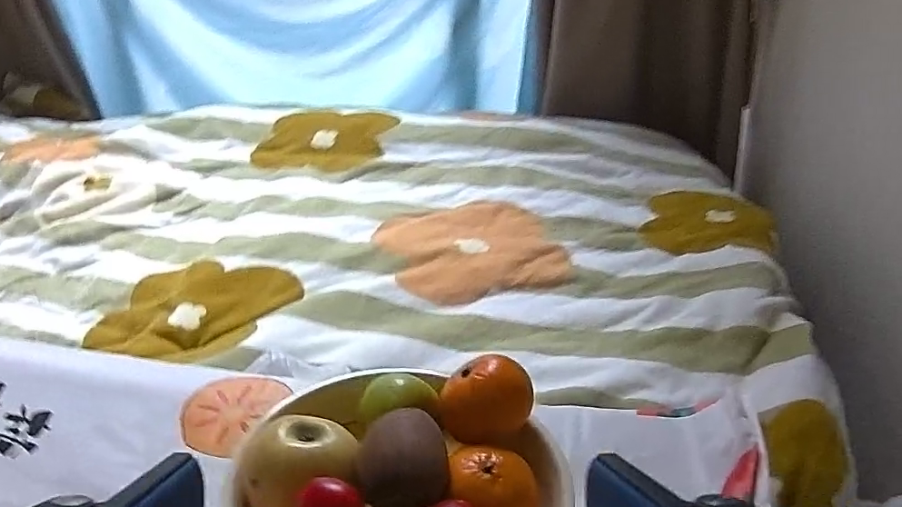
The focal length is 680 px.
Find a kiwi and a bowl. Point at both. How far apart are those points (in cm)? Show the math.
Kiwi: at (403, 472), depth ≈ 34.2 cm
Bowl: at (337, 397), depth ≈ 44.6 cm
Gap in the image plane ≈ 4.8 cm
Depth gap = 44.6 − 34.2 = 10.4 cm
Distance = √(gap in the image plane² + depth gap²) = √(4.8² + 10.4²) = 11.5 cm
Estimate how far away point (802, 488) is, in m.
0.584
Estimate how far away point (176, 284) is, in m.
0.941
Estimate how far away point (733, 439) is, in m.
0.401
